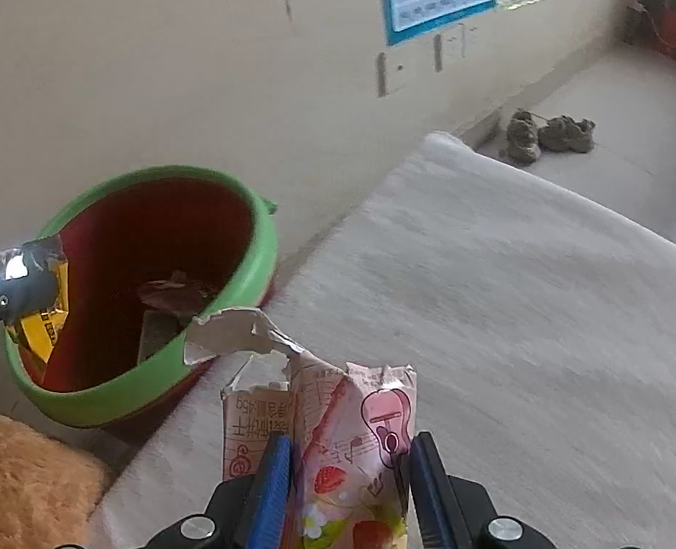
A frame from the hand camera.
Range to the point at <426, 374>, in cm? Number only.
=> 25.3
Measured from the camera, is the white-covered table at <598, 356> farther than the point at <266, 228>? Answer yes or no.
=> No.
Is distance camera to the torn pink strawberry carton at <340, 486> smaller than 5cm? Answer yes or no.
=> No.
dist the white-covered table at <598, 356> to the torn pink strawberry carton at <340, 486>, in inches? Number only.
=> 8.7
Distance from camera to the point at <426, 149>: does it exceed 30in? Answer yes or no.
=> No.
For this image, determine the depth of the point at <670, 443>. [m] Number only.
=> 0.199
